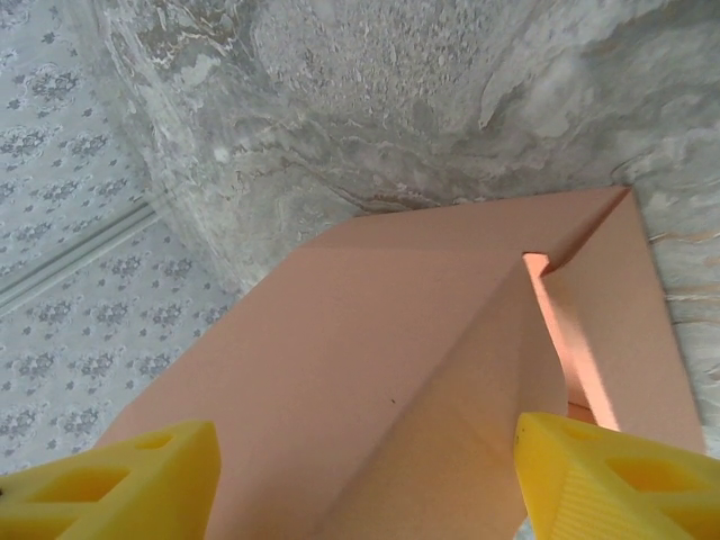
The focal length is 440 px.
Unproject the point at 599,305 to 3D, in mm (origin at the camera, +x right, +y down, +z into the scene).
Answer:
(61, 9, 112)

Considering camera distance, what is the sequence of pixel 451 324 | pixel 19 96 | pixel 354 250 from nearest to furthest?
pixel 451 324 → pixel 354 250 → pixel 19 96

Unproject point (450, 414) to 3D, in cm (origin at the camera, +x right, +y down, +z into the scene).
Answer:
(1.9, 3.1, 9.5)

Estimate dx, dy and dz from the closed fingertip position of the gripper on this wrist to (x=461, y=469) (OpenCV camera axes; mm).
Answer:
(21, 9, 3)

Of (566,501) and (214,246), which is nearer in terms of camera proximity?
(566,501)

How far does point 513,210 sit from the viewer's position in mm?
138

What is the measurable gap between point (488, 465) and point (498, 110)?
0.100m

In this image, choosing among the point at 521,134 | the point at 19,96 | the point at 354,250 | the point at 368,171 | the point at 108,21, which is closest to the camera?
the point at 521,134

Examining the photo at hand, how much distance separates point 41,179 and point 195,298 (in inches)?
11.42

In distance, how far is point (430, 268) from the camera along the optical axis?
0.426ft

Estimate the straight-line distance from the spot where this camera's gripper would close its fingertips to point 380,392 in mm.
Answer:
10

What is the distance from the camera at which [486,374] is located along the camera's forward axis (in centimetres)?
10.1

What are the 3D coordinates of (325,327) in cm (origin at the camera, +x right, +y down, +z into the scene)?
(-1.1, 1.8, 13.6)

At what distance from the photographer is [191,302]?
0.771 metres

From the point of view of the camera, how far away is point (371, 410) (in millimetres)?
95

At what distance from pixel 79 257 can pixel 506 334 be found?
822mm

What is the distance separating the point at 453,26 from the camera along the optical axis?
12.6cm

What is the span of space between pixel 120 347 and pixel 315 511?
2.470 feet

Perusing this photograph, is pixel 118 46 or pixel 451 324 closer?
pixel 451 324

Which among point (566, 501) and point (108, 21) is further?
point (108, 21)

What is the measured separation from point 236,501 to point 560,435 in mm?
68

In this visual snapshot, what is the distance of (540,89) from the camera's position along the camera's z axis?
4.67 inches

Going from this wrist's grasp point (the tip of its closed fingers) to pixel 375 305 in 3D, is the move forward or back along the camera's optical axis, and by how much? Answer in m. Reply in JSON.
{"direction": "forward", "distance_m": 0.037}

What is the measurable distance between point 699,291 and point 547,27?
0.273 feet

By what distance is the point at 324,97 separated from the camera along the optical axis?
193 mm

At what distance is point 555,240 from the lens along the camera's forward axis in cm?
10.8

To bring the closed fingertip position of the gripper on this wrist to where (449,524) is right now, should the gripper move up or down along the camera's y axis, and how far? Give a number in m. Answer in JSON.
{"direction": "down", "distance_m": 0.020}
